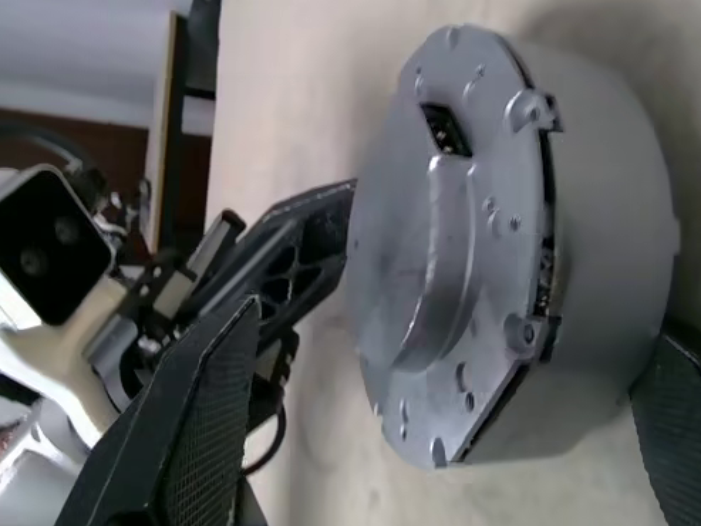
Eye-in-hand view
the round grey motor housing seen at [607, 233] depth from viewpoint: 7.7 cm
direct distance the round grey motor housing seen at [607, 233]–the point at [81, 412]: 14.7 cm
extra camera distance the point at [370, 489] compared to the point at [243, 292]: 3.2 cm
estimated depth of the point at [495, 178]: 8.3 cm
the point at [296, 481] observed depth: 27.3 cm
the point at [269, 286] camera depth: 16.2 cm
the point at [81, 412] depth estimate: 16.1 cm
